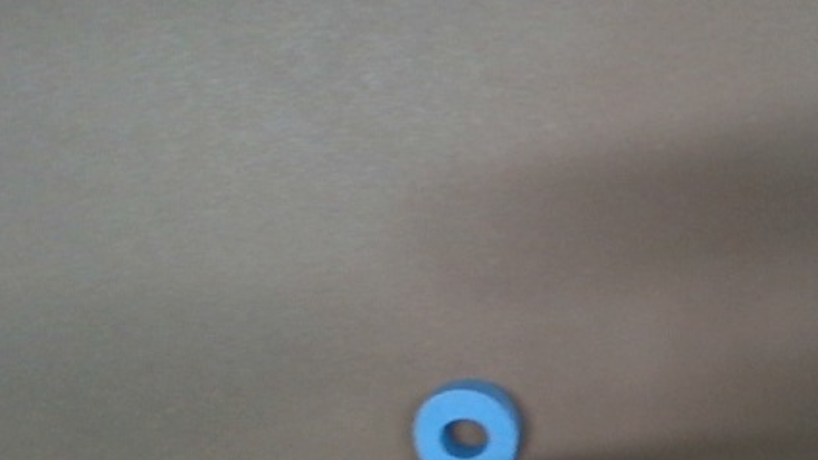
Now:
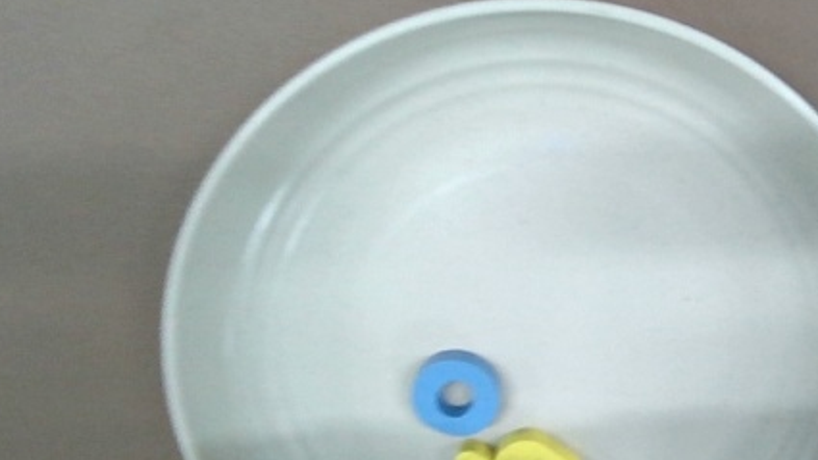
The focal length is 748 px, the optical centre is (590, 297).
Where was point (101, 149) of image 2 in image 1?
out of view
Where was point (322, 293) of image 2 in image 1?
out of view
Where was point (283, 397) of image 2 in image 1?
out of view
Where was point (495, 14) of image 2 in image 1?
out of view
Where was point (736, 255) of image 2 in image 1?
out of view
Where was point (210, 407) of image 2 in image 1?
out of view
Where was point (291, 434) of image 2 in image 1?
out of view
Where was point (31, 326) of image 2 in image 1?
out of view
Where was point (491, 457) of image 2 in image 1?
out of view
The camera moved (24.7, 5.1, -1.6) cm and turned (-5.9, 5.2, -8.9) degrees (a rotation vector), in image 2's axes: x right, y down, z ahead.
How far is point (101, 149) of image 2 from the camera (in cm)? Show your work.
In image 1: out of view, so can't triangulate
Depth by eye ~ 20.3 cm
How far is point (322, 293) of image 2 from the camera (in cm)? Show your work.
In image 1: out of view, so can't triangulate
Depth by eye ~ 20.7 cm
